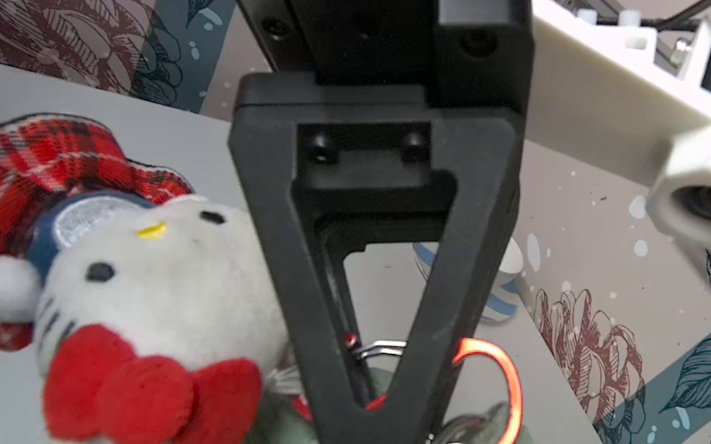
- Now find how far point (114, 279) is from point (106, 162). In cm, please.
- 4.4 centimeters.
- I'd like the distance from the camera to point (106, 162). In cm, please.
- 14.2 centimeters.
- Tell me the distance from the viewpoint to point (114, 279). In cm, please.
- 10.8 centimeters.
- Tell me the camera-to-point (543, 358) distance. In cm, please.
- 69.8 centimeters.
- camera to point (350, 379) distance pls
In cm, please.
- 10.4 centimeters.
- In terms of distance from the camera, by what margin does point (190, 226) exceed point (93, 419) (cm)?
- 2.3 centimeters.
